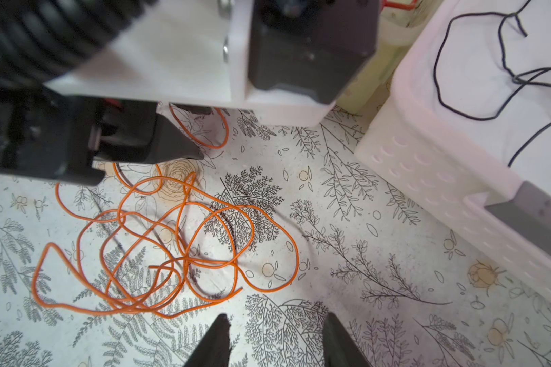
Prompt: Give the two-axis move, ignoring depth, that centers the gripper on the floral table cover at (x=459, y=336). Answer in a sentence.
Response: Lining up the fingers on the floral table cover means moving them 13.0 centimeters right and 6.5 centimeters down.

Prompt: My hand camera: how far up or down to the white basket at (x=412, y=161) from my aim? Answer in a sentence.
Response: In the tool frame, the up-or-down offset from the tool line to the white basket at (x=412, y=161) is 4.6 centimeters up.

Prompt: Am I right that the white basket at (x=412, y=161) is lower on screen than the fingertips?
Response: No.

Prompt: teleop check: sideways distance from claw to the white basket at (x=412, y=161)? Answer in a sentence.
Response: The side offset from the fingertips to the white basket at (x=412, y=161) works out to 7.9 centimeters right.

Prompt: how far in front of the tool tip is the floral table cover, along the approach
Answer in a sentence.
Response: The along-axis distance from the fingertips to the floral table cover works out to 3.8 centimeters.

